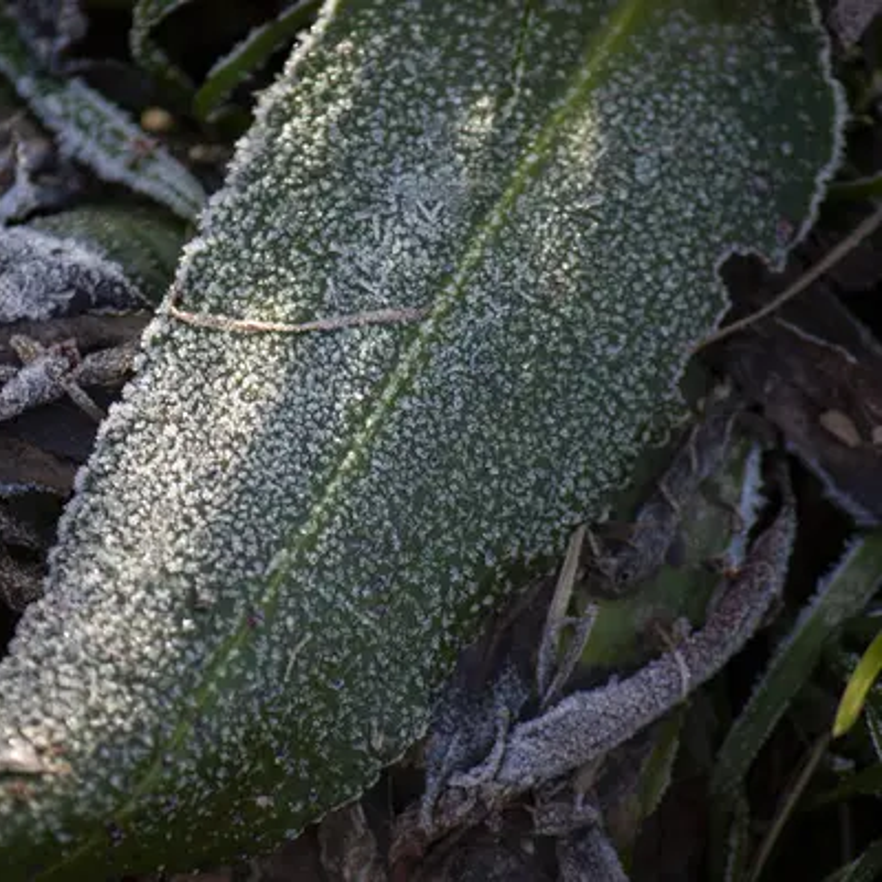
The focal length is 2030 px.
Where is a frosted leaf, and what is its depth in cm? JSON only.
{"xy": [644, 686], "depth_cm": 27.7}
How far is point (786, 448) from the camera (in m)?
0.299
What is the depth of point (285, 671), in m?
0.248
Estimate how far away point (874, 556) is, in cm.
29.6
